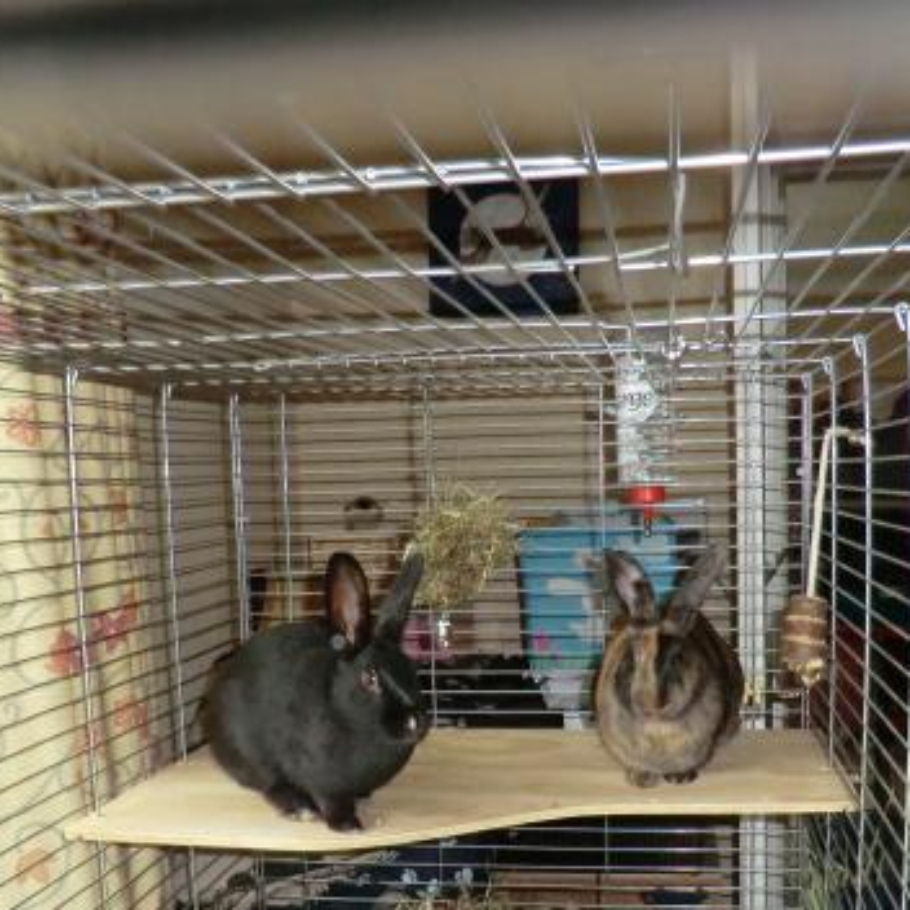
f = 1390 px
Prompt: Camera-to-black rabbit at (321, 701) range?
(A) 96.0 cm
(B) 66.3 cm
Response: A

Prompt: Please report the distance between the lens and the wooden shelf platform at (469, 792).
(A) 101.8 cm
(B) 219.9 cm
(C) 47.2 cm
Response: A

Prompt: What's the overall length of the wooden shelf platform at (469, 792)?
(A) 130.0 cm
(B) 84.8 cm
(C) 36.1 cm
(D) 55.4 cm
Response: D

Prompt: Say how far the black rabbit at (321, 701) is from the wooden shelf platform at (469, 792).
(A) 7.7 cm
(B) 13.5 cm
(C) 23.6 cm
Response: B

Prompt: Do you know how wide the black rabbit at (321, 701) is?
(A) 7.1 cm
(B) 14.2 cm
Response: B

